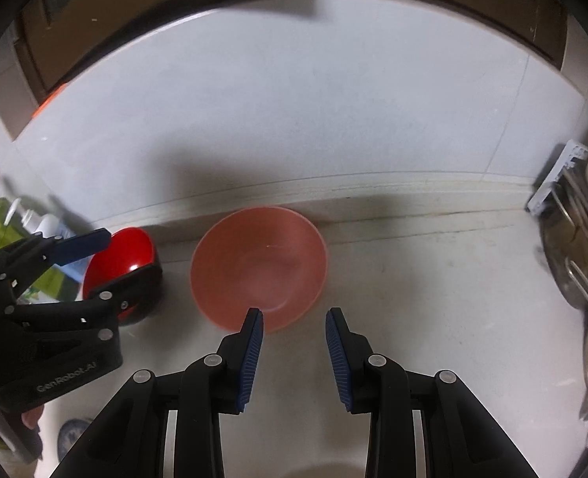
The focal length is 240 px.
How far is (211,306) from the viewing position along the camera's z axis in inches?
8.15

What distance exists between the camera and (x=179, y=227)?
0.275m

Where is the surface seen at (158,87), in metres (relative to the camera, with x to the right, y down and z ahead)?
(-0.110, -0.125, 0.147)

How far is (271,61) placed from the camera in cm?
14.5

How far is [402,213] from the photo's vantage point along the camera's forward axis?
0.278 m

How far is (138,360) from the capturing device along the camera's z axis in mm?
211

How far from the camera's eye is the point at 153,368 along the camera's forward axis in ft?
0.678

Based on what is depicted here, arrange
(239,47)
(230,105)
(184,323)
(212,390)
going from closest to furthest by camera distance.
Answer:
(212,390), (239,47), (230,105), (184,323)

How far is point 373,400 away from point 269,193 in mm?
226

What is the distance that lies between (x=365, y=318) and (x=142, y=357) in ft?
0.828

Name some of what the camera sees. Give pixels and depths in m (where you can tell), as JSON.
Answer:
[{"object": "red bowl", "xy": [125, 250], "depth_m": 0.247}, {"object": "pink bowl", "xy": [259, 265], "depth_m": 0.250}, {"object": "blue-patterned plate", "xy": [70, 439]}]

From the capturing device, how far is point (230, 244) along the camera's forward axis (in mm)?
246

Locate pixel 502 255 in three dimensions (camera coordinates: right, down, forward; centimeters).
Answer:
(28.2, 1.8, 23.6)

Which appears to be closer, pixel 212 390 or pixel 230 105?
pixel 212 390

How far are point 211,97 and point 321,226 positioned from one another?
0.611ft

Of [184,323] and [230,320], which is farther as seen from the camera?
[184,323]

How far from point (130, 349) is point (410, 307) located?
324mm

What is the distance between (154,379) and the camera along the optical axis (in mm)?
62
